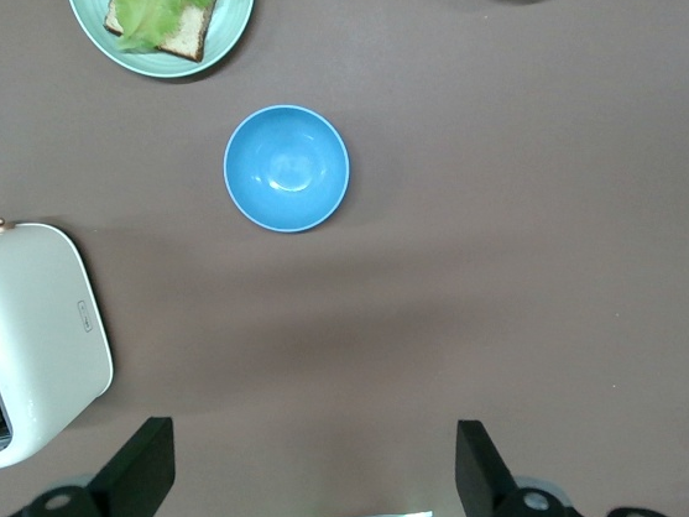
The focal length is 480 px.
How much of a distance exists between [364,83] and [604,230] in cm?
34.0

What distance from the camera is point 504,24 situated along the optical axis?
20.75 inches

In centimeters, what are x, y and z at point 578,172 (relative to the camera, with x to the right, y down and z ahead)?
(27.8, -10.2, 56.4)

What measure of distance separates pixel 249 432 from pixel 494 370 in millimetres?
334

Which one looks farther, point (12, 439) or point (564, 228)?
point (564, 228)

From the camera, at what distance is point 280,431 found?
645 mm

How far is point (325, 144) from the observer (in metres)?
0.53

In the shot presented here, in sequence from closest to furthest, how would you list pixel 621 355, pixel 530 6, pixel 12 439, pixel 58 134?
pixel 12 439 < pixel 530 6 < pixel 58 134 < pixel 621 355

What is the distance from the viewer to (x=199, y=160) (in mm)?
564

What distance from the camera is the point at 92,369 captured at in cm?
56.5

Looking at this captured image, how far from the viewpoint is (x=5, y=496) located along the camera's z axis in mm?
671

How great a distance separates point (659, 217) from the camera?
0.57 m

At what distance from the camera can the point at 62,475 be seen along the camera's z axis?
66.3cm

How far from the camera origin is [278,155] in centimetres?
54.6

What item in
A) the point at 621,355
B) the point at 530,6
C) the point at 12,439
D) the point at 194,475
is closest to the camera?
the point at 12,439

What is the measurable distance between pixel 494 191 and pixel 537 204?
0.06 metres

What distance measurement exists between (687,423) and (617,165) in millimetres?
367

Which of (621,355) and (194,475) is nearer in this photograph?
(621,355)

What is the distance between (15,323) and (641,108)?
702 mm

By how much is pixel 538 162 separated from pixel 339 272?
27.2cm

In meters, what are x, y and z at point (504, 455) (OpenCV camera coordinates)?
(0.217, 0.268, 0.652)

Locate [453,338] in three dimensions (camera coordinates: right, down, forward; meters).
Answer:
(0.139, 0.102, 0.613)
